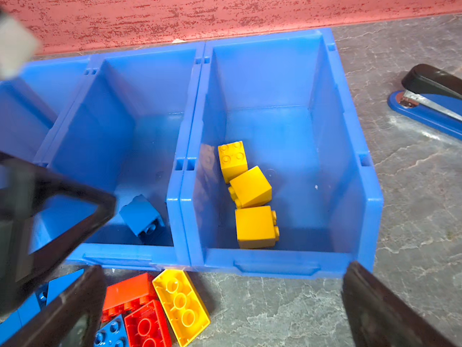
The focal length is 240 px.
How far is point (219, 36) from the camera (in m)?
0.543
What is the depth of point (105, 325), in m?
0.240
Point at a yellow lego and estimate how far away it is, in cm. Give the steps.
Location: (180, 299)
Edge pixels: (165, 313), (200, 297)
Span in the image = √((200 - 165)² + (313 - 297)²) = 38 px
Physical span ≈ 3.6 cm
Depth = focal length × physical span / span in the image = 240 × 3.6 / 38 = 22.7 cm
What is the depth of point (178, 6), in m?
0.502
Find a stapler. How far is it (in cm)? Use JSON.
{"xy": [440, 100], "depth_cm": 29.6}
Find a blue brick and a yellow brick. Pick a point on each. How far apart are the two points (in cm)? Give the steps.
Blue brick: pixel (139, 213), depth ≈ 28.2 cm
Yellow brick: pixel (250, 188), depth ≈ 27.7 cm
Offset across the image ≈ 13.1 cm
Depth offset = 28.2 - 27.7 = 0.5 cm
Total distance = √(offset across the image² + depth offset²) = √(13.1² + 0.5²) = 13.1 cm
